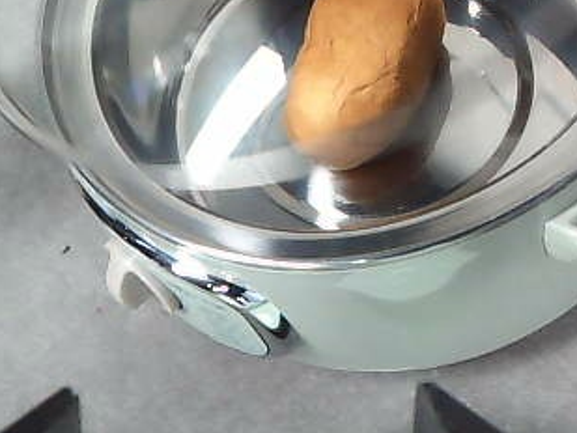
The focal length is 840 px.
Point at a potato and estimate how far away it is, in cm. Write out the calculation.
Pixel: (366, 60)
Edges: (303, 43), (429, 82)
Size in pixels = sqrt((429 - 303)^2 + (82 - 43)^2) = 132 px
Actual size ≈ 5.5 cm
Depth = focal length * actual size / size in pixels = 840 * 5.5 / 132 = 35.0 cm
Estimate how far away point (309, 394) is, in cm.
38.1
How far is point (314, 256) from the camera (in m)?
0.262
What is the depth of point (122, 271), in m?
0.316
